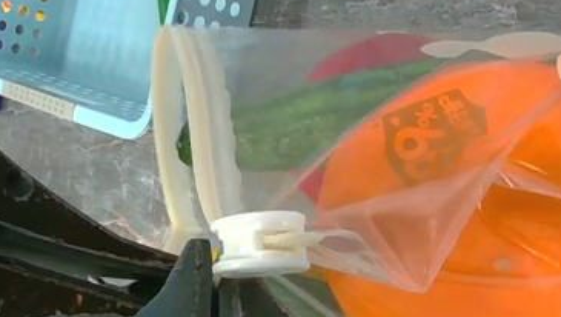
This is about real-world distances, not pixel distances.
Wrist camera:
Measure the straight-line distance from the spot at [26, 63] to the spot at [232, 125]. Roughly is fine.
=> 17 in.
Need to know if the spot at [232, 125] is further from the camera than the spot at [541, 5].
=> No.
What's the range from the camera to the spot at [249, 145]? Roughly is fine.
=> 6 in.
Does the spot at [23, 157] appear deeper in the image than the spot at [351, 213]?
=> Yes.
need distance the spot at [541, 5] to the spot at [23, 157]
Roughly is fine.
=> 17 in.
How far is the spot at [26, 63] from me, looking through this camera? Roughly is fine.
=> 21 in.
Could you work out the distance between the spot at [328, 242] and the spot at [249, 145]? Roughly is fine.
=> 1 in.
From this vantage point, how far off is the spot at [328, 242]? Roughly is fine.
=> 5 in.
